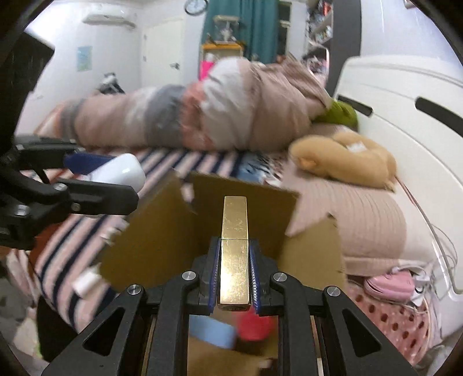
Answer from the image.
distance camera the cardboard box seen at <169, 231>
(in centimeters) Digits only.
20.7
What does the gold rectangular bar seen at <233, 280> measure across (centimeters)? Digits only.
1.7
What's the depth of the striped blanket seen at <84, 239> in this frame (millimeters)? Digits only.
296
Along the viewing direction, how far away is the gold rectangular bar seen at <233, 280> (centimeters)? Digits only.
9.1
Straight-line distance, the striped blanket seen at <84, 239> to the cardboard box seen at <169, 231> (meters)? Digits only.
0.281
